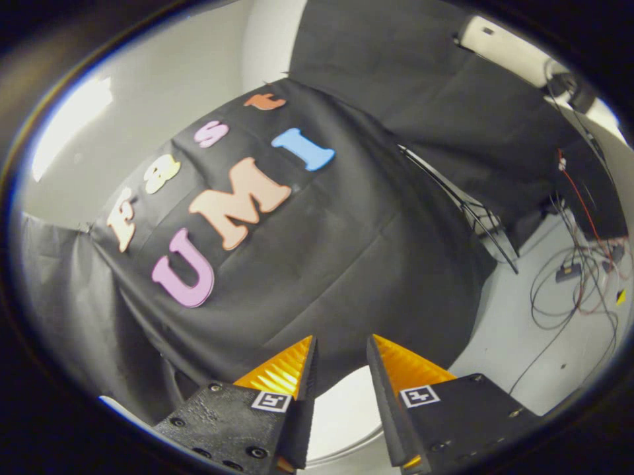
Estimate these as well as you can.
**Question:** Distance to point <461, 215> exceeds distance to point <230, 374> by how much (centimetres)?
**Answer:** 34.7

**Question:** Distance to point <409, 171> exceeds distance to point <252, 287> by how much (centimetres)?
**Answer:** 17.8

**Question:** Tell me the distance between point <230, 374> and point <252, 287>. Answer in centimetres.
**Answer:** 42.8

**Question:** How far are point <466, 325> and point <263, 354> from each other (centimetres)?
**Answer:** 79.9

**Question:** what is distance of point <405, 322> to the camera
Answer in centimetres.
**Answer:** 63.6

